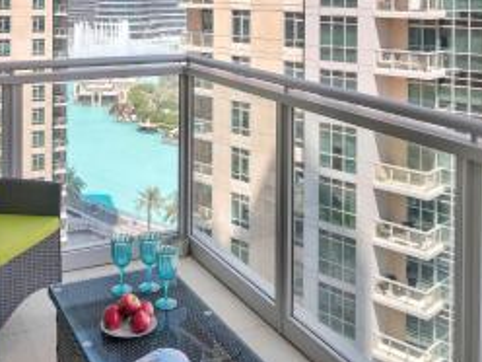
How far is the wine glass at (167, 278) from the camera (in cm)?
253.1
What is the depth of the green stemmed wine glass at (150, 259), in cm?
262.5
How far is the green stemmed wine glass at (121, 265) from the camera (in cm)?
263.3
